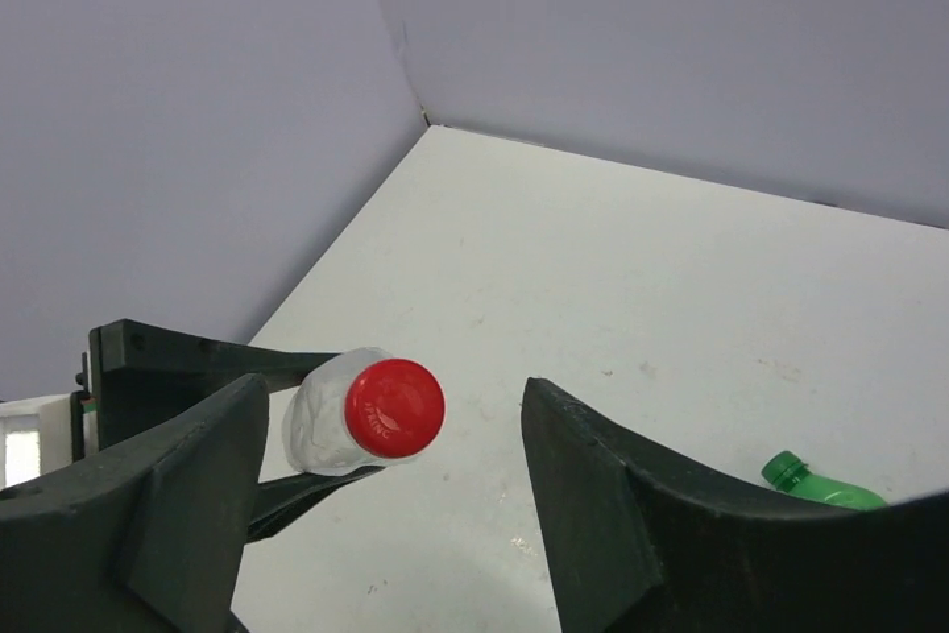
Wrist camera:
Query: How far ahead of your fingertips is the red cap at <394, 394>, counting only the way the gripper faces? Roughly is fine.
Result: 1 cm
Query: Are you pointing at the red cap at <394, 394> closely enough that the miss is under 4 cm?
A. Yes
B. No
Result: A.
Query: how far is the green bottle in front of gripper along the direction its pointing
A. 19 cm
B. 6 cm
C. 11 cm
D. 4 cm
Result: C.
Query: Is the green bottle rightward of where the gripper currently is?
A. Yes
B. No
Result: A.
